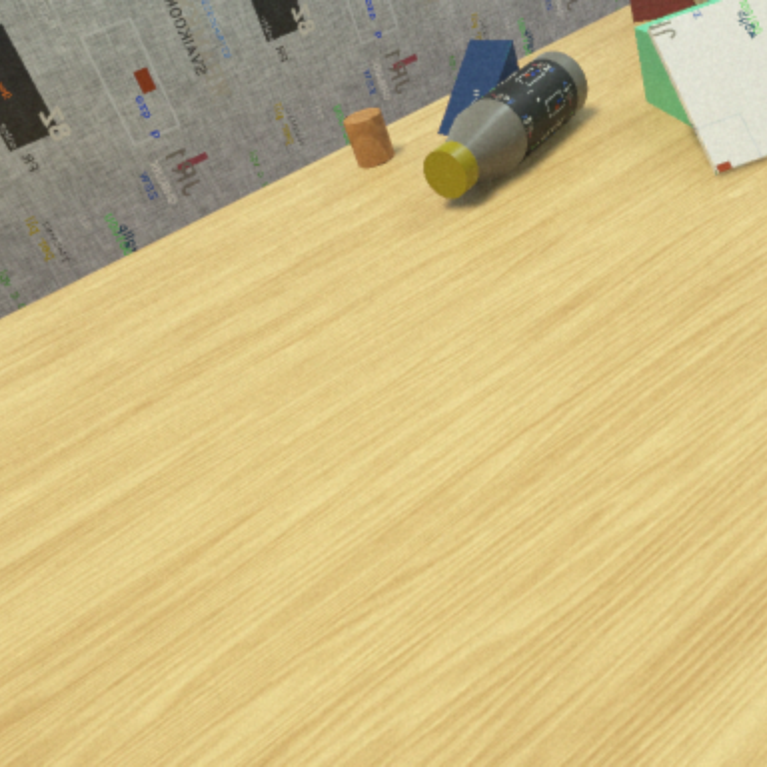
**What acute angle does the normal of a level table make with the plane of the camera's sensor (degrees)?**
30

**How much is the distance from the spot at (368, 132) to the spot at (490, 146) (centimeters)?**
14.2

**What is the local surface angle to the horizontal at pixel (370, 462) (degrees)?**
0

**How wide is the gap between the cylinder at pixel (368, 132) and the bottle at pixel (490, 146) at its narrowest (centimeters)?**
9.0

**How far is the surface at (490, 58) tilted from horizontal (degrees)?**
47

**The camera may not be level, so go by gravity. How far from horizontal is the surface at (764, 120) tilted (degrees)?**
44

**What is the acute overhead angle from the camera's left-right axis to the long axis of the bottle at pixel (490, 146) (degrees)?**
52

